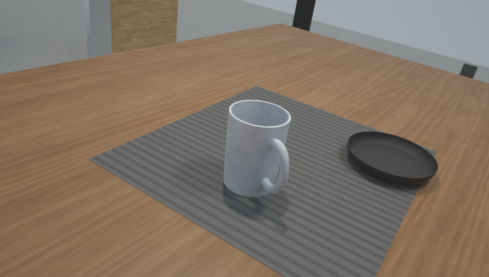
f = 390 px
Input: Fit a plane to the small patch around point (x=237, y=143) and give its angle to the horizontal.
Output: about 88 degrees
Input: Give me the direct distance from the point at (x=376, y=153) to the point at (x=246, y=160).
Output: about 25.9 centimeters
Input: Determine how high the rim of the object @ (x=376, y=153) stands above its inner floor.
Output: about 1.7 centimeters
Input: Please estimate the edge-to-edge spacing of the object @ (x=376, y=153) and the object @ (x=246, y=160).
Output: about 13.0 centimeters
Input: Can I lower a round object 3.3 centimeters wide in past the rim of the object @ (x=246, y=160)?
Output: yes
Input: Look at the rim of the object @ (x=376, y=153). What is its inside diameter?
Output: about 13.1 centimeters
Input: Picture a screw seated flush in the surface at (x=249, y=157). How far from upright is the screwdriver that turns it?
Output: about 88 degrees
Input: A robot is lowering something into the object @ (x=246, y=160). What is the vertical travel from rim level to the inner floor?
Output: about 9.6 centimeters
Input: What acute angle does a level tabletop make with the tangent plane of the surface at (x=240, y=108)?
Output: about 89 degrees
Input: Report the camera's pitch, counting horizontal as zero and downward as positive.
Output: about 28 degrees
